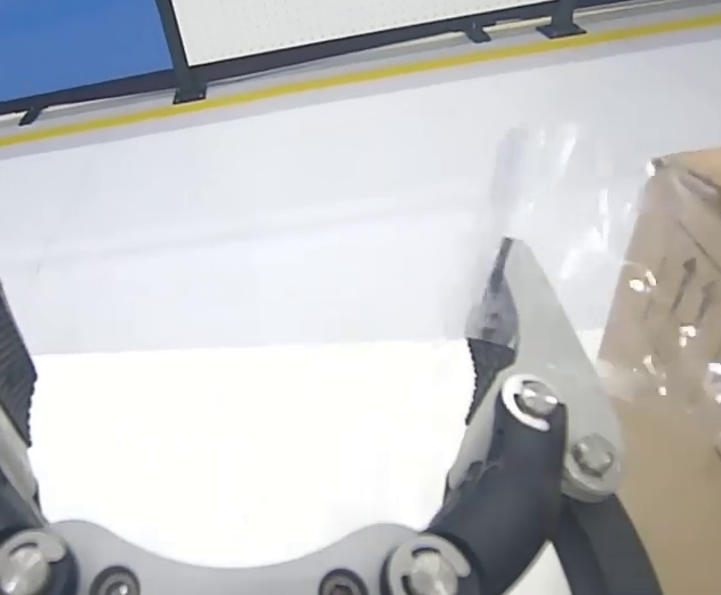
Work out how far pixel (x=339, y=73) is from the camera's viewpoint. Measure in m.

2.095 m.

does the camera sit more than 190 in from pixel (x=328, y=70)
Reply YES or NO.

NO.

